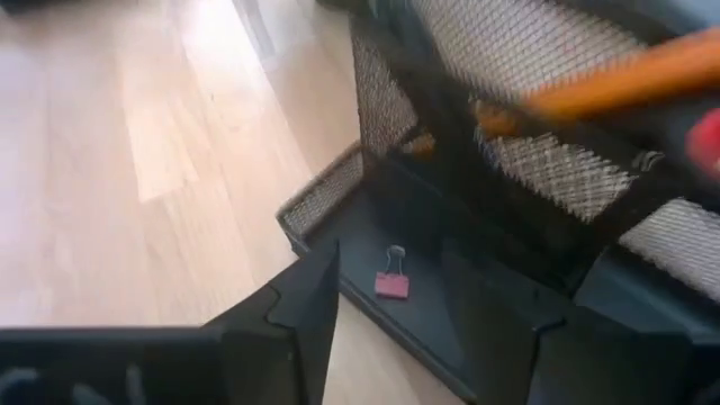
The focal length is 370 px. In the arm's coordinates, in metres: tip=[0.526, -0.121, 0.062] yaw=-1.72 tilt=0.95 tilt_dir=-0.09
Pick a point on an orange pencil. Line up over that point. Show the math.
Orange pencil: pixel (630, 78)
Spot straight below the gripper: (392, 319)
Gap right in the image ≈ 0.061 m
Gap up in the image ≈ 0.032 m
Image right, in the arm's axes = (cos(yaw), sin(yaw)) = (cos(-1.72), sin(-1.72)) = (-0.149, -0.989)
Image up, in the arm's axes = (-sin(yaw), cos(yaw)) = (0.989, -0.149)
Move = gap right · image right + gap up · image up = 0.061 · (-0.149, -0.989) + 0.032 · (0.989, -0.149) = (0.023, -0.065) m
Target = tip + move = (0.526, -0.121) + (0.023, -0.065) = (0.549, -0.186) m
Length of the move = √(0.023² + (-0.065)²) = 0.069 m
Lined up to begin with (within 0.02 m)? 0.069 ≥ 0.02, so no
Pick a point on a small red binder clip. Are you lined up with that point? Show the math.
Small red binder clip: pixel (392, 280)
Spot straight below the gripper: (392, 319)
Gap right in the image ≈ 0.000 m
Gap up in the image ≈ 0.017 m
Image right, in the arm's axes = (cos(yaw), sin(yaw)) = (cos(-1.72), sin(-1.72)) = (-0.149, -0.989)
Image up, in the arm's axes = (-sin(yaw), cos(yaw)) = (0.989, -0.149)
Move = gap right · image right + gap up · image up = 0.000 · (-0.149, -0.989) + 0.017 · (0.989, -0.149) = (0.017, -0.003) m
Target = tip + move = (0.526, -0.121) + (0.017, -0.003) = (0.543, -0.124) m
Length of the move = √(0.017² + (-0.003)²) = 0.017 m
Lined up (within 0.02 m)? 0.017 < 0.02, so yes
